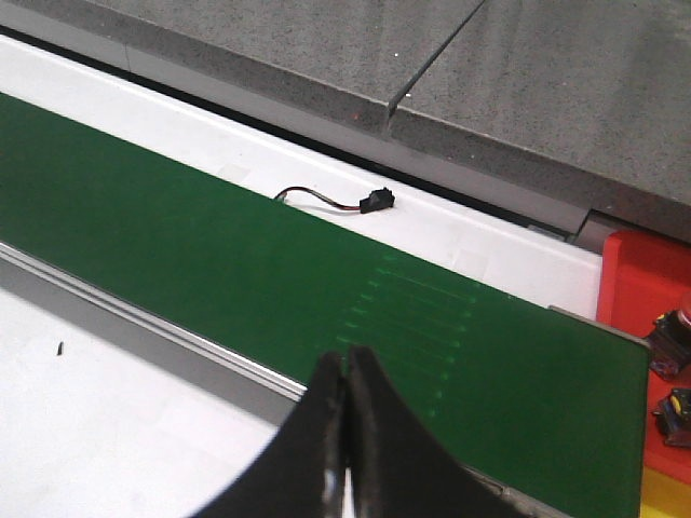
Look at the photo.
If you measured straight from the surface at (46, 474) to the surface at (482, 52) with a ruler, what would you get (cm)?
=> Around 61.5 cm.
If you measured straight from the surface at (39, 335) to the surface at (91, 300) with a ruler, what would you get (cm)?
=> Around 7.8 cm.
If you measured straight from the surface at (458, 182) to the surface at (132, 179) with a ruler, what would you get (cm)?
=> Around 33.6 cm.
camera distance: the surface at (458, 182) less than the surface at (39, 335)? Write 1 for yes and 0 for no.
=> 0
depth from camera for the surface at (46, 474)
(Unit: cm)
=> Around 35.5 cm.
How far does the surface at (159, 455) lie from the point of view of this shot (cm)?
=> Around 37.1 cm.
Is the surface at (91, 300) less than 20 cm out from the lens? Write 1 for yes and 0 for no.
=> 0
